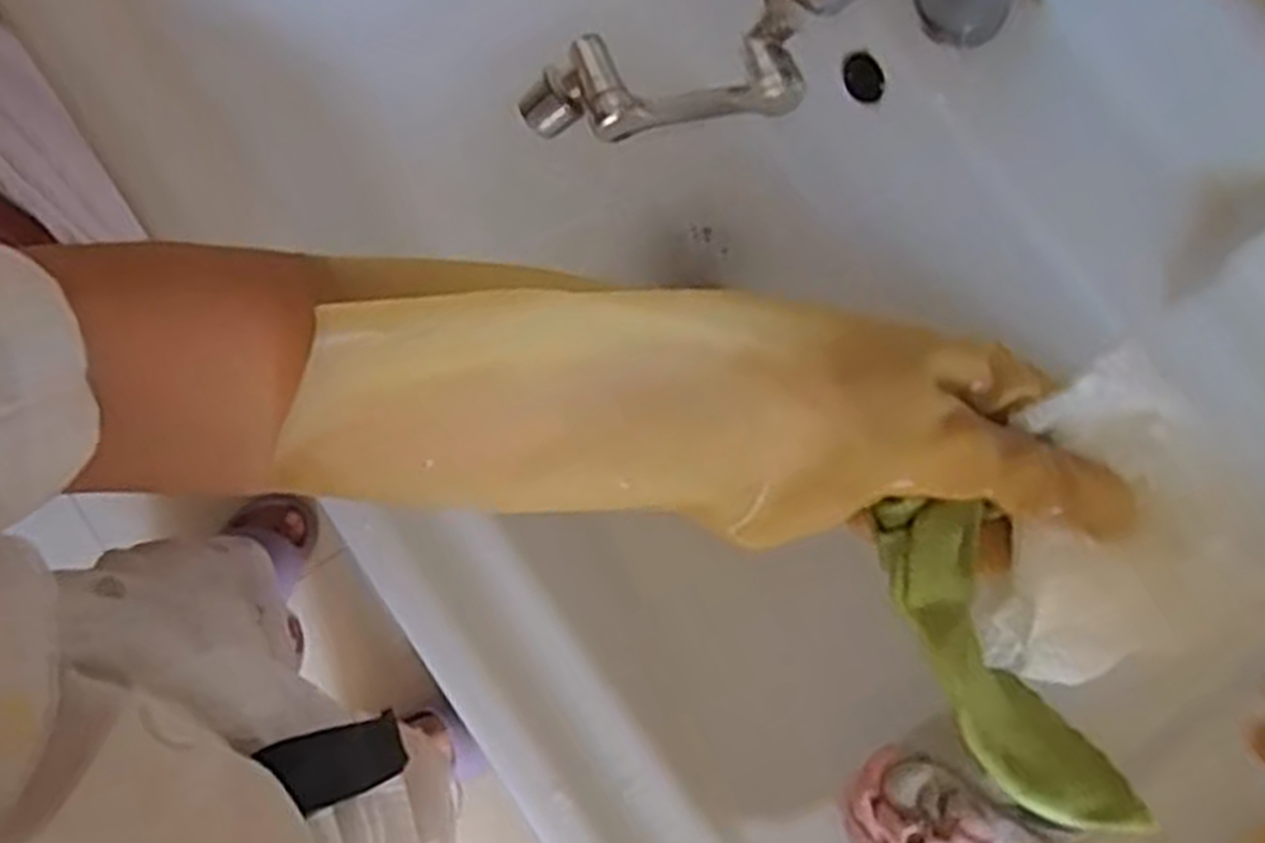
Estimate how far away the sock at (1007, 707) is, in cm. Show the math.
Endpoints: (905, 501), (1086, 833)
Physical size ~ 13.2 cm
Size in pixels = sqrt((1086 - 905)**2 + (833 - 501)**2) = 378 px
Focal length ~ 1050 px
Depth = focal length * physical size / size in pixels = 1050 * 13.2 / 378 = 36.7 cm
